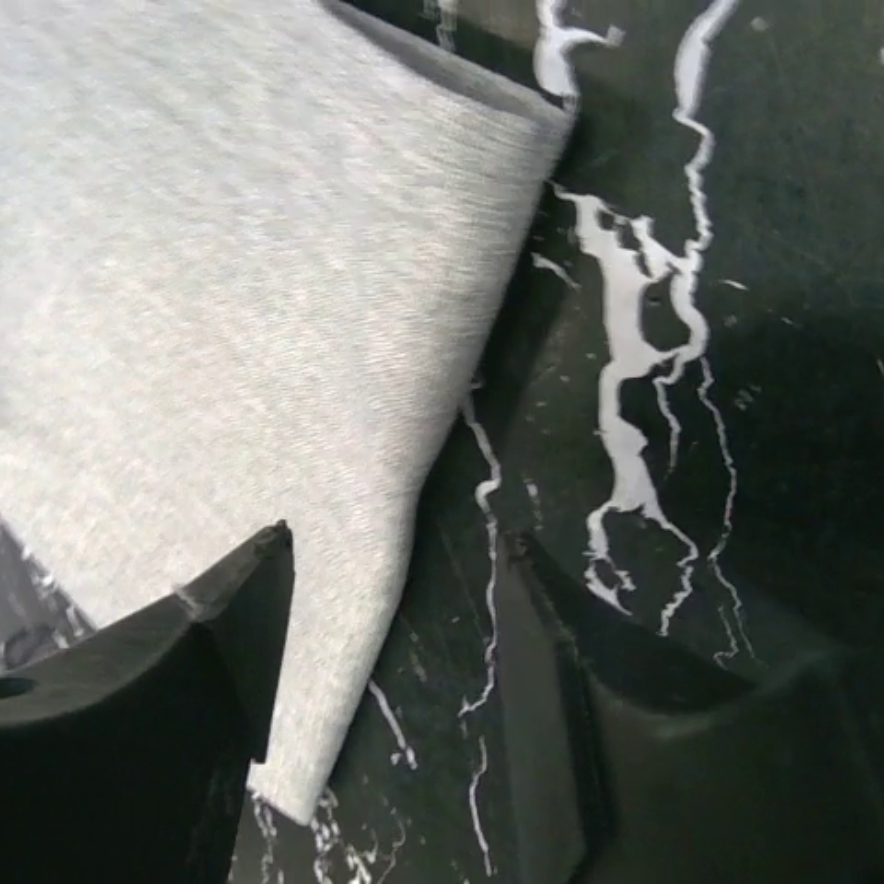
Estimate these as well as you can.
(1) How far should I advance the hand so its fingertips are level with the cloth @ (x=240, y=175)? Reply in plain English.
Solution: The approach-axis offset between the TCP and the cloth is 9.8 cm.
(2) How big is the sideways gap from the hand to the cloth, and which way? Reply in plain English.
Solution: The lateral offset of the cloth from the gripper fingertips is 3.8 cm left.
